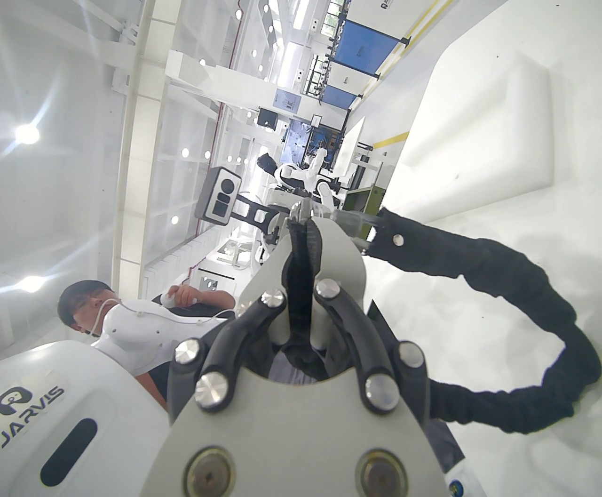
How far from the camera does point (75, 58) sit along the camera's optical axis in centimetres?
281.2

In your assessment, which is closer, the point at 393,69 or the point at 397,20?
the point at 397,20

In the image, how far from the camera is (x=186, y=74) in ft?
12.928

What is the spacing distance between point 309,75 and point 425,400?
692.8 centimetres

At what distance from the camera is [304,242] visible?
4.65 inches

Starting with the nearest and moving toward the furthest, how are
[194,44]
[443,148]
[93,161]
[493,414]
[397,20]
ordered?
[493,414]
[443,148]
[397,20]
[93,161]
[194,44]

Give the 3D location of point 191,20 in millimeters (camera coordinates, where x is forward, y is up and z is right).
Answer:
(3915, 4110, -2023)

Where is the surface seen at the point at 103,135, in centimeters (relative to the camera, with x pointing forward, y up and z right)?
(359.5, 175.5, -331.7)

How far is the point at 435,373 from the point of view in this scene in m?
0.290

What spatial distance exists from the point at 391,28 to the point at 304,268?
14.982 feet

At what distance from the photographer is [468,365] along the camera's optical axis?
24.8 cm

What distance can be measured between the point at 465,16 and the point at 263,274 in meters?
3.242

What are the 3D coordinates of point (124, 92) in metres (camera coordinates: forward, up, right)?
(3.689, 2.565, -3.044)

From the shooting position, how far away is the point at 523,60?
8.95 inches

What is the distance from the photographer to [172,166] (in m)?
4.852

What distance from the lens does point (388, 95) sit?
358.9cm

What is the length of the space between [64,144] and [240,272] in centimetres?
406.4

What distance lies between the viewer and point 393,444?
4.9 cm

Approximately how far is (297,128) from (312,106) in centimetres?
67.2

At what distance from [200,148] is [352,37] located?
4049 mm

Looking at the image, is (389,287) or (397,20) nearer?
(389,287)

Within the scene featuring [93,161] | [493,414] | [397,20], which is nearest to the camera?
[493,414]

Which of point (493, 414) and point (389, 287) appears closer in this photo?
point (493, 414)
